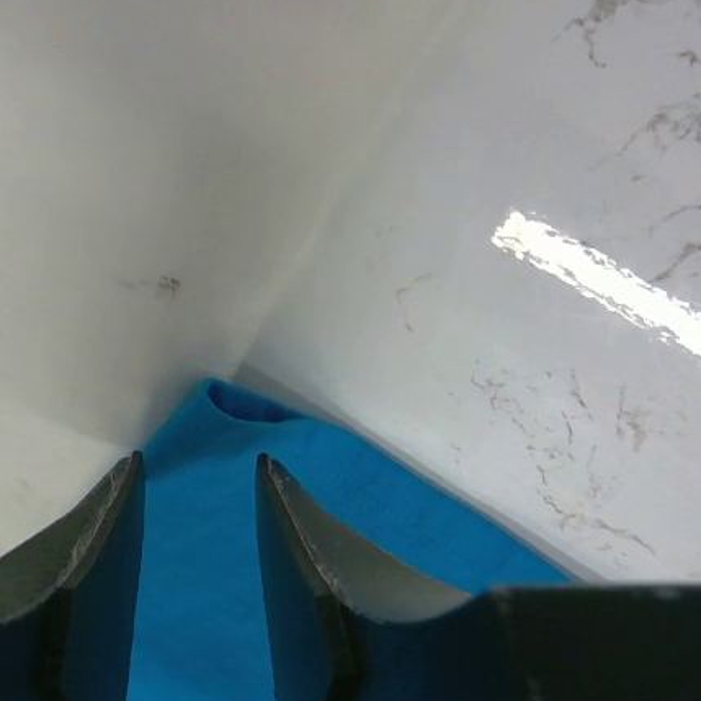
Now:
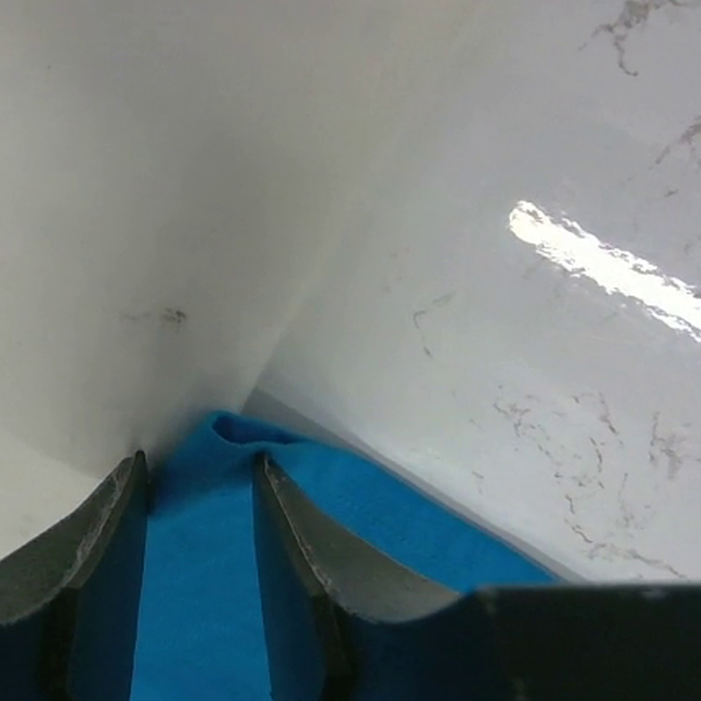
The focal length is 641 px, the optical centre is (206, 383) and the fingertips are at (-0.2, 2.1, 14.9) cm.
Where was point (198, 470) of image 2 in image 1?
[190, 437]
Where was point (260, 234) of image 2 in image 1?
[252, 209]
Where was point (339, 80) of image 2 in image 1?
[327, 70]
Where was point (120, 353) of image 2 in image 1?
[117, 319]
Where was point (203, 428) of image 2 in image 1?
[195, 395]
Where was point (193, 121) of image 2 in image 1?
[191, 103]
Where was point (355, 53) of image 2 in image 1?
[342, 44]
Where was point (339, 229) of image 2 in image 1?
[326, 208]
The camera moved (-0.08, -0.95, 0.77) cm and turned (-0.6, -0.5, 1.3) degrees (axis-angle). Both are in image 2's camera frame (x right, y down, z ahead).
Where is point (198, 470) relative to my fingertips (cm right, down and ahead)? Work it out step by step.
In image 1: (190, 437)
Lens distortion: small
Without the rotation = (190, 437) rotated by (0.6, 0.5, -1.3) degrees = (197, 431)
Shift in y = 431 − 470 = -39 px
Pixels from centre = 431 − 383 = 48 px
Depth = (focal length × move down − pixels from centre × move ahead) ÷ shift = (641 × (-0.95) − 48 × 0.77) ÷ (-39) = (-608.95 − 36.96) ÷ (-39) = -645.91 ÷ (-39) = 16.6 cm
Right of the camera = (x − centre x) × depth ÷ focal length = (198 − 206) × 16.6 ÷ 641 = -0.2 cm
Down from the camera = (y − centre y) × depth ÷ focal length = (470 − 383) × 16.6 ÷ 641 = 2.3 cm
Offset = (right, down, depth) − fingertips = (-0.2, 2.3, 16.6) − (-0.2, 2.1, 14.9) = (0.0, 0.2, 1.7) cm
Between the fingers? maybe
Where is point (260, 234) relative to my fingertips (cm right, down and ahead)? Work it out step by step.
In image 1: (252, 209)
Lens distortion: small
Without the rotation = (252, 209) rotated by (0.6, 0.5, -1.3) degrees = (254, 201)
Shift in y = 201 − 234 = -33 px
Pixels from centre = 201 − 383 = -182 px
Depth = (focal length × move down − pixels from centre × move ahead) ÷ shift = (641 × (-0.95) − (-182) × 0.77) ÷ (-33) = (-608.95 − (-140.14)) ÷ (-33) = -468.81 ÷ (-33) = 14.2 cm
Right of the camera = (x − centre x) × depth ÷ focal length = (260 − 206) × 14.2 ÷ 641 = 1.2 cm
Down from the camera = (y − centre y) × depth ÷ focal length = (234 − 383) × 14.2 ÷ 641 = -3.3 cm
Offset = (right, down, depth) − fingertips = (1.2, -3.3, 14.2) − (-0.2, 2.1, 14.9) = (1.4, -5.4, -0.7) cm
Between the fingers? no
